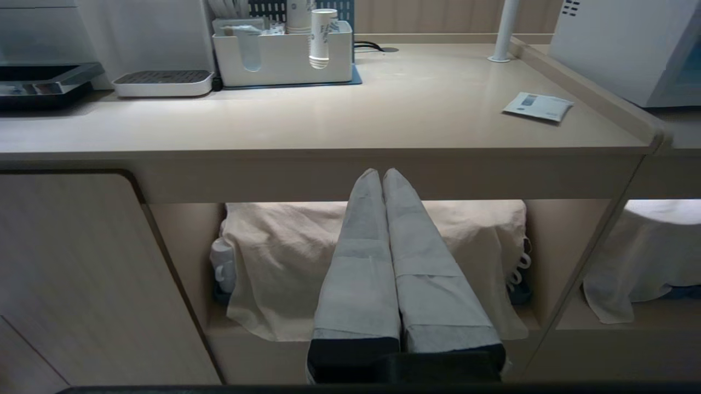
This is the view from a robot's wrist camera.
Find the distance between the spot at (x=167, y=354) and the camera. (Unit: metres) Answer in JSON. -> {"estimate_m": 0.877}
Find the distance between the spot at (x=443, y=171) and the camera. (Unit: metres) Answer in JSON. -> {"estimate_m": 0.559}
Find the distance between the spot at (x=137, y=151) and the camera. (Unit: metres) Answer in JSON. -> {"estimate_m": 0.541}
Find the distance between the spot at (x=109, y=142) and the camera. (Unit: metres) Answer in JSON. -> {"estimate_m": 0.566}
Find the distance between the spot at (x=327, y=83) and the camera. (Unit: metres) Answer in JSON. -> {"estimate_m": 0.780}
